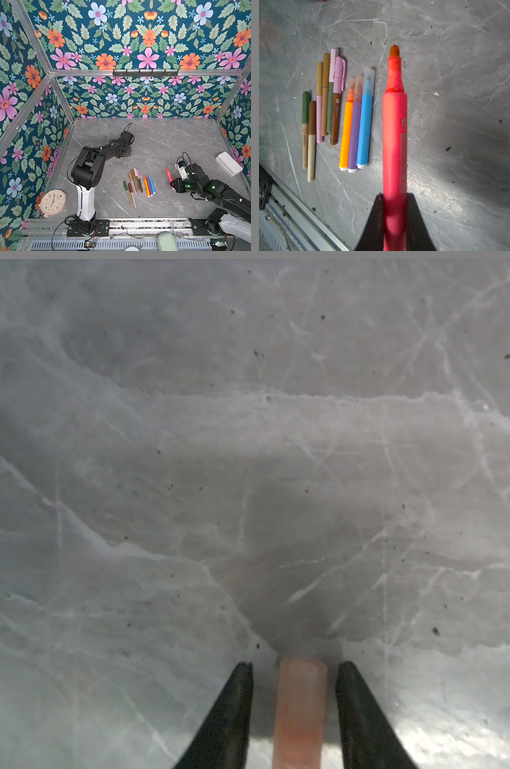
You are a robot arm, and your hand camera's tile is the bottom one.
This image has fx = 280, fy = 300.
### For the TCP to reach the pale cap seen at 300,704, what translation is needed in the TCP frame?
0.2cm to the right, 0.1cm down, 0.7cm back

